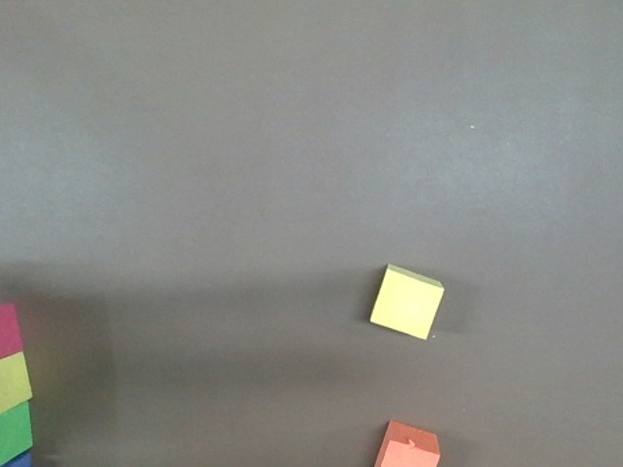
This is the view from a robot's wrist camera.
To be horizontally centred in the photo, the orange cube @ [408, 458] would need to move left.
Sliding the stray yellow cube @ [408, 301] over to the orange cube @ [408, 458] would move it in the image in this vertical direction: down.
